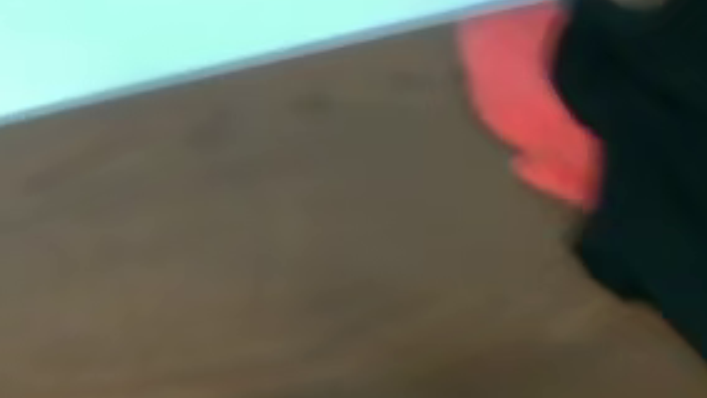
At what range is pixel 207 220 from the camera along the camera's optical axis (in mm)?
564

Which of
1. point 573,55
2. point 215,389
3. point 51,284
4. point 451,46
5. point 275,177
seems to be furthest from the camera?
point 451,46

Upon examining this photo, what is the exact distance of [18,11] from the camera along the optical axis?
0.606 meters

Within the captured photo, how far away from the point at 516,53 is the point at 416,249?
197mm

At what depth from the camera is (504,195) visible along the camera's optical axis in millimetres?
565

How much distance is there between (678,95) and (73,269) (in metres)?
0.415

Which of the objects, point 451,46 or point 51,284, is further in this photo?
point 451,46

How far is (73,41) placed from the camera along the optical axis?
63.6cm

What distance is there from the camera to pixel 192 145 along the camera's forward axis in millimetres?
627

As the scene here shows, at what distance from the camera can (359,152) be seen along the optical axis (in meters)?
0.605

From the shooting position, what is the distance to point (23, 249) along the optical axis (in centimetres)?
55.2

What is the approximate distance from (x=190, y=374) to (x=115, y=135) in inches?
10.04

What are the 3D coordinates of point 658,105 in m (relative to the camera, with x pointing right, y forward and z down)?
(0.191, 0.578, -0.059)

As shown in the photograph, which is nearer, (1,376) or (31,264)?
(1,376)

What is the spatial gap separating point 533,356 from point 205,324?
0.623 ft

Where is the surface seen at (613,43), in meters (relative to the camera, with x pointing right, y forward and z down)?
(0.178, 0.632, -0.109)

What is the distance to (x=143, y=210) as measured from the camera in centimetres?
57.6

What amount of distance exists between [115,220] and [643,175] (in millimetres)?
345

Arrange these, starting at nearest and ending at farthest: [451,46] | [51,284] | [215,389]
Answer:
[215,389] < [51,284] < [451,46]

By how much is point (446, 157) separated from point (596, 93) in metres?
0.106

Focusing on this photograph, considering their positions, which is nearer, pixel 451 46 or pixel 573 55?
pixel 573 55

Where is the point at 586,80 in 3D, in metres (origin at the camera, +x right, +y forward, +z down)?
(0.156, 0.612, -0.081)

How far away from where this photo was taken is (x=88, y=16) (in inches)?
24.63
